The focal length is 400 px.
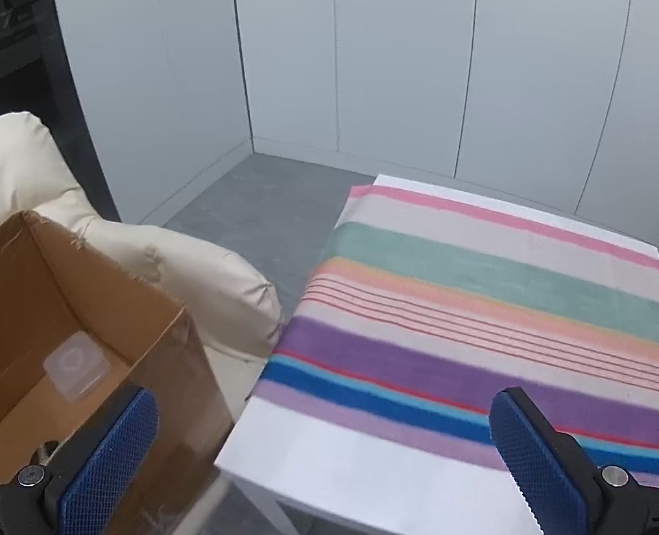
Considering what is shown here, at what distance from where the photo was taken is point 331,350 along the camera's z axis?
0.424m

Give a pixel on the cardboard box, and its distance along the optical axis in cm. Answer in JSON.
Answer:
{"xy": [188, 356], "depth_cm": 26.3}

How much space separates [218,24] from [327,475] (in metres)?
1.487

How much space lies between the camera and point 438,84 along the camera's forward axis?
118.4 cm

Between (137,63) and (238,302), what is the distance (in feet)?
3.317

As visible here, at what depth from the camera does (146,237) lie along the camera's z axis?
464mm

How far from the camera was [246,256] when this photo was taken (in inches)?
48.47

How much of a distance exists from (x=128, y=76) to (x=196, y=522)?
3.870 feet

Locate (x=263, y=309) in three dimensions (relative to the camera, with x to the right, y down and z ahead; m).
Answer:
(-0.074, 0.046, 0.436)

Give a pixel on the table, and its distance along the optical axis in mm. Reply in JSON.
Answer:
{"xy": [364, 476], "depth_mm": 322}

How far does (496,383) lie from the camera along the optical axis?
0.385 meters

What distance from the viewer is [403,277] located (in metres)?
0.502

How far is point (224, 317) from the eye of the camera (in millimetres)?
449

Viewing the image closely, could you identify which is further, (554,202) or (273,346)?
(554,202)

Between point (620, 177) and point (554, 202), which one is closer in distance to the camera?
point (620, 177)

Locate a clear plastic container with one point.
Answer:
(74, 362)

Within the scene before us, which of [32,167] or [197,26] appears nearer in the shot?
[32,167]

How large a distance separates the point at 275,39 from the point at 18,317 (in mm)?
1333

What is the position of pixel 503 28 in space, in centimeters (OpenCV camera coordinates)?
(52.5, -72.0, 95.8)

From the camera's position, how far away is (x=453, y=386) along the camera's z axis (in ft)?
1.268
